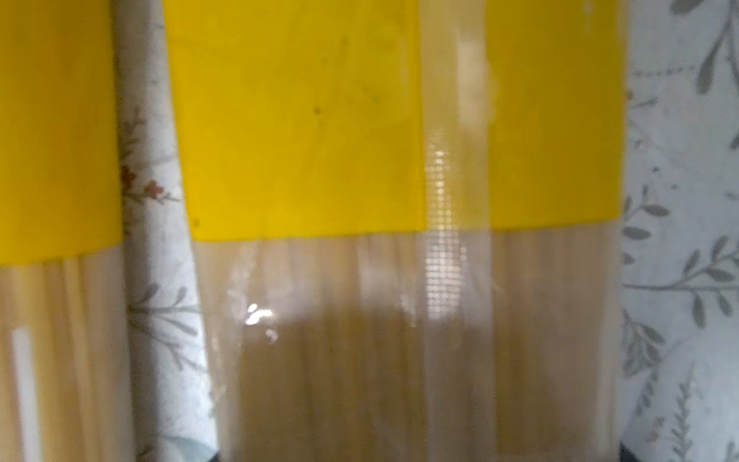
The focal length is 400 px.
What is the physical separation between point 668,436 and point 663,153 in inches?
2.48

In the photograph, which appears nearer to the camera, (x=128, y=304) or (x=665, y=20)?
(x=665, y=20)

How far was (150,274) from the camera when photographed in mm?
97

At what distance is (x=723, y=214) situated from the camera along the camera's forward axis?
77 mm

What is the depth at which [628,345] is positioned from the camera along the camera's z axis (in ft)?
0.277

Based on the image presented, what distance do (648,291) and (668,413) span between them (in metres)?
0.029

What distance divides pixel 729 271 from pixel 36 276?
137 millimetres

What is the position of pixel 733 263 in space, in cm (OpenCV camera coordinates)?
(8.2, 0.7, 7.8)

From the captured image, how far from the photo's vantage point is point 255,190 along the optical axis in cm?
6.3

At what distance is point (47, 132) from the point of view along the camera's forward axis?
73 mm

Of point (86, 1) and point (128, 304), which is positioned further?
point (128, 304)

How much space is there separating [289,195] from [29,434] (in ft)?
0.203

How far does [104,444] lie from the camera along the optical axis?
0.089 meters

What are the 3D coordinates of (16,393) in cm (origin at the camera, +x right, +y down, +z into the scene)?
(-5.9, 2.6, 7.6)

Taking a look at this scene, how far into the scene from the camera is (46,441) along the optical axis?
3.12 inches

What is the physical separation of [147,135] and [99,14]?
0.022m

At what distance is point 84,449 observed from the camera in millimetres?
85

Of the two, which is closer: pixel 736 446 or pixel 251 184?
pixel 251 184

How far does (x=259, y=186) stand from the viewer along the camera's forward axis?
6.3 cm

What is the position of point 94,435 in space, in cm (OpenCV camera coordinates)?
(-5.3, 3.7, 8.6)

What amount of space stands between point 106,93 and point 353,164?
0.055 meters
